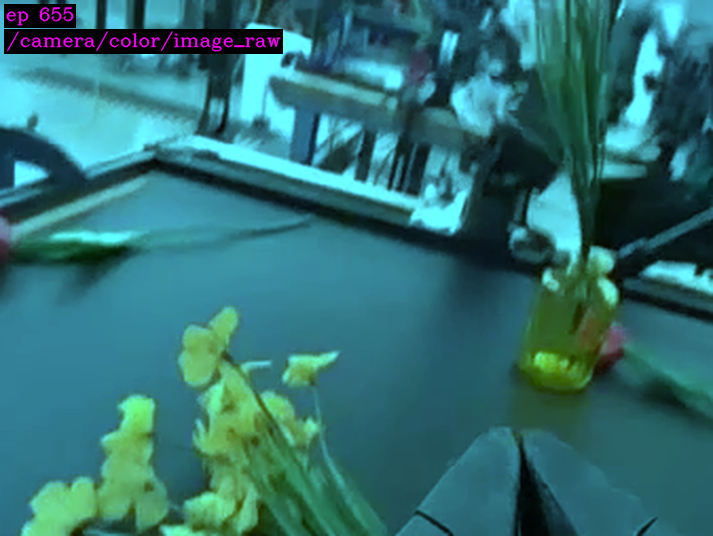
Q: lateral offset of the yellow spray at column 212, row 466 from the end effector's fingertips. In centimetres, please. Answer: left by 12.4
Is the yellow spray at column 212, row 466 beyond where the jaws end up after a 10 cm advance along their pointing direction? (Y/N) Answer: Y
